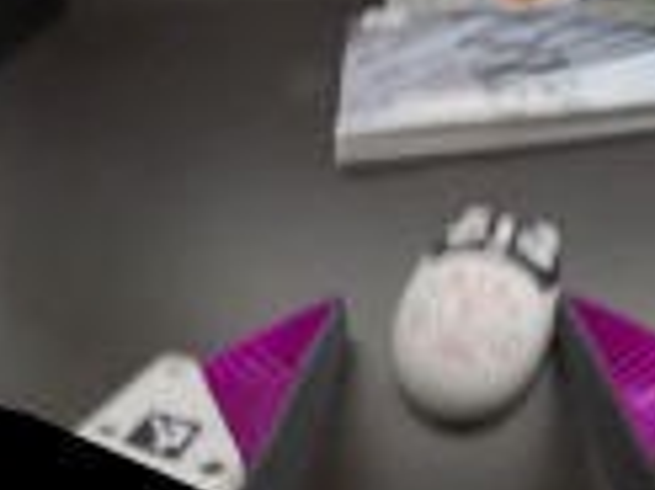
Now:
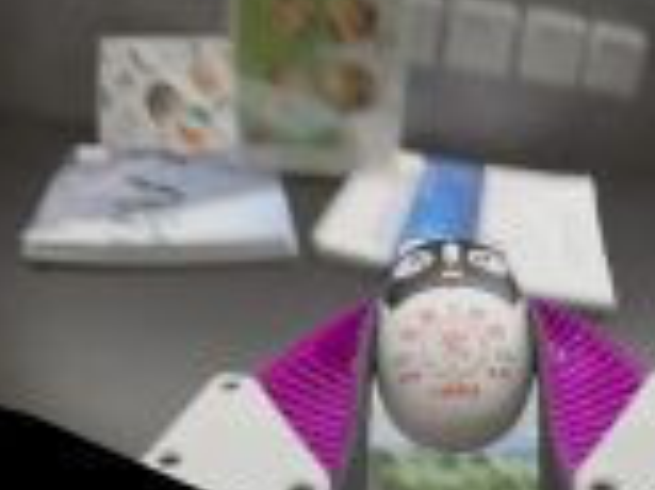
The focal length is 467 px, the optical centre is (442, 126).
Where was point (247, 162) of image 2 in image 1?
[607, 20]
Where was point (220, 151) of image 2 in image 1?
[565, 10]
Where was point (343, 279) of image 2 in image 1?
out of view
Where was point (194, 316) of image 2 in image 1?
out of view
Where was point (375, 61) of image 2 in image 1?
out of view
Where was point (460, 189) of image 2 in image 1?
out of view
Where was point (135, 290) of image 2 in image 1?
[567, 182]
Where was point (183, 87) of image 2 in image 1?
out of view
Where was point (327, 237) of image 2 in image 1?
out of view
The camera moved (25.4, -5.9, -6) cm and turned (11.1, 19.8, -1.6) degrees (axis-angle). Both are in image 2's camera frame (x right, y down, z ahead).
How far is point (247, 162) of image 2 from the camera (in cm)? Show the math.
Match in image 1: (607, 20)
Lens distortion: too large to triangulate
Estimated depth ~ 55.8 cm
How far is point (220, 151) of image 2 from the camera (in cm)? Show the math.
Match in image 1: (565, 10)
Lens distortion: too large to triangulate
Estimated depth ~ 57.1 cm
